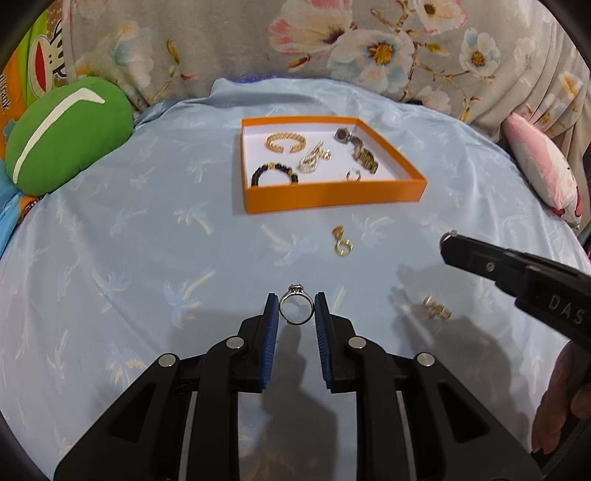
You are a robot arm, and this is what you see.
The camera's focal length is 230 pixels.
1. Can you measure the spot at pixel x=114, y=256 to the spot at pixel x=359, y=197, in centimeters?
About 26 centimeters
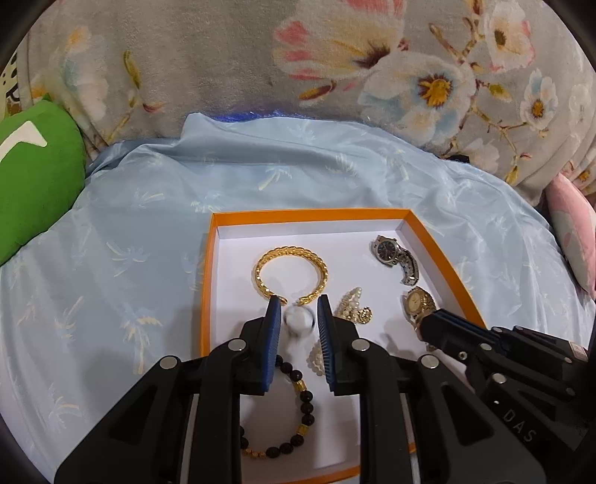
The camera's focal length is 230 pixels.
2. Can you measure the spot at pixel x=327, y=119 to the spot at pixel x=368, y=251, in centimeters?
About 23 centimeters
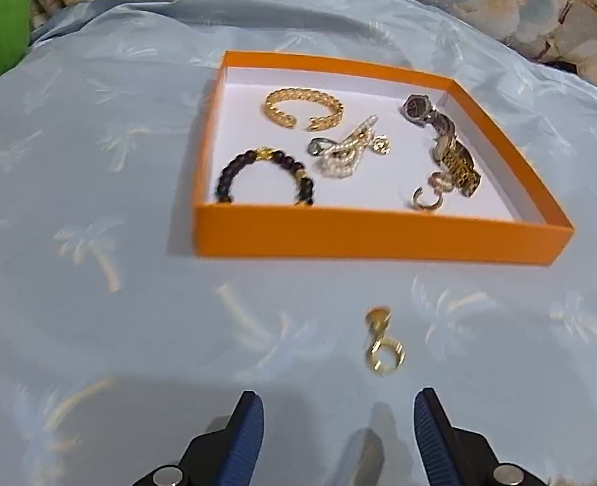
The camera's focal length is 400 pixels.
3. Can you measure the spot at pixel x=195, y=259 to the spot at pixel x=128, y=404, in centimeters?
About 7 centimeters
